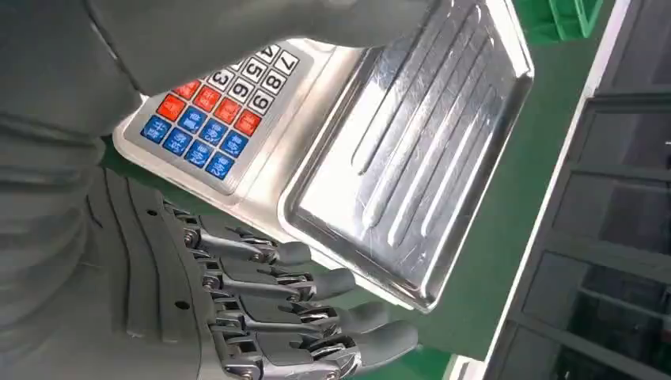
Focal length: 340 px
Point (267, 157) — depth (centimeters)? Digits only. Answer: 22.3
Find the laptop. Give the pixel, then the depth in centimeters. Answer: Laptop not found
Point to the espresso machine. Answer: Not in view
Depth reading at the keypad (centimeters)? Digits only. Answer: 21.7
